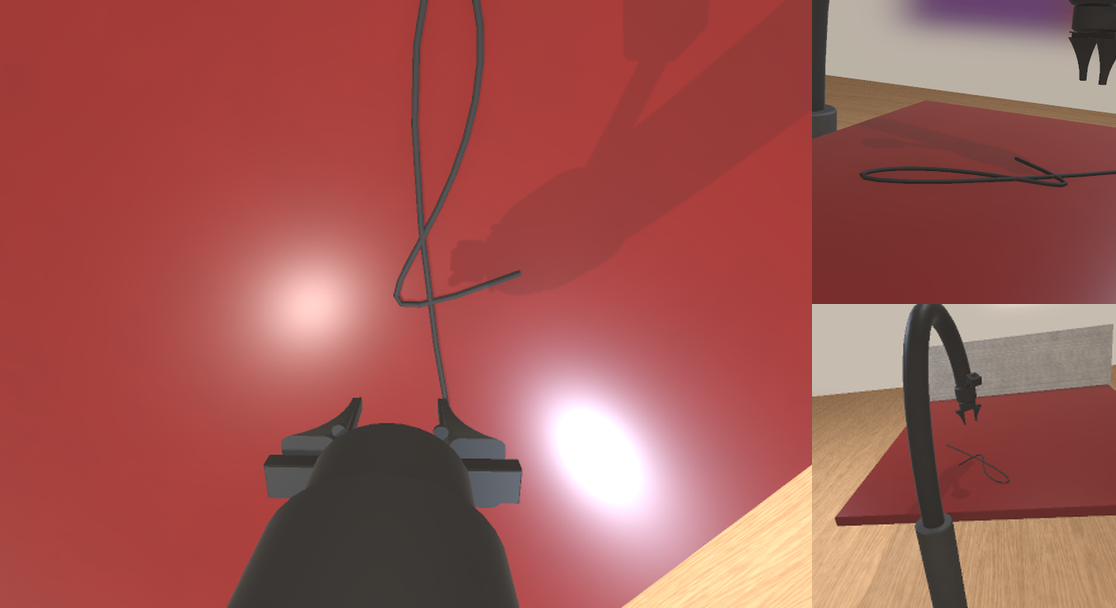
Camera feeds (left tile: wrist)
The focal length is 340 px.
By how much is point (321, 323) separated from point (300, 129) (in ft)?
0.486

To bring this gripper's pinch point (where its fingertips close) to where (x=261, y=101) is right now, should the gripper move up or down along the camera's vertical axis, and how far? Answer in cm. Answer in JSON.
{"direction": "up", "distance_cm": 19.3}

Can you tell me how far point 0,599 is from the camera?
0.430 m

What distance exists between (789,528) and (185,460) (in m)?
1.774

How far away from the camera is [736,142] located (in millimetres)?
221

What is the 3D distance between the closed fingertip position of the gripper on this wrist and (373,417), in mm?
150

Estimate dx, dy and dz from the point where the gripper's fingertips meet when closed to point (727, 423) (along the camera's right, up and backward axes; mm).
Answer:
(270, -50, -111)

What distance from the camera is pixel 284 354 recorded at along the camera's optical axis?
294 millimetres

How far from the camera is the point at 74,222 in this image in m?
0.275

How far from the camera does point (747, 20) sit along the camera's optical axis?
20.3cm

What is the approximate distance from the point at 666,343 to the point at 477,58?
0.827 feet

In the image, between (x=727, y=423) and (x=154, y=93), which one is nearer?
(x=154, y=93)

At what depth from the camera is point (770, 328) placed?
253 mm

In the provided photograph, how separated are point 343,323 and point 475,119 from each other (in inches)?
7.17

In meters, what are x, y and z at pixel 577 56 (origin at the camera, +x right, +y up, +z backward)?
(0.110, 0.159, -0.215)

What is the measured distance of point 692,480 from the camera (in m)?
0.296

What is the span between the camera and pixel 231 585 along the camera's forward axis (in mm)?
386

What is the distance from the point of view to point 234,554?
0.371m

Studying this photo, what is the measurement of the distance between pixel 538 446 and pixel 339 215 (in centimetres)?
26.2

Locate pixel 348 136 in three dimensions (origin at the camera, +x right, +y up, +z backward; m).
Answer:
(-0.041, 0.120, -0.240)

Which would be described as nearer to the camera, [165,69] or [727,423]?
[165,69]

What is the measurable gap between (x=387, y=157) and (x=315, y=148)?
0.053 meters

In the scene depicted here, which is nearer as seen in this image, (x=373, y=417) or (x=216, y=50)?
(x=216, y=50)

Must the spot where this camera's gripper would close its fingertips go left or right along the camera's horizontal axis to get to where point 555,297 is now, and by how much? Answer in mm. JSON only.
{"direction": "right", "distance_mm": 119}

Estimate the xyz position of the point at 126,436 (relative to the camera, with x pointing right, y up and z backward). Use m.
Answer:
(-0.280, -0.133, -0.335)
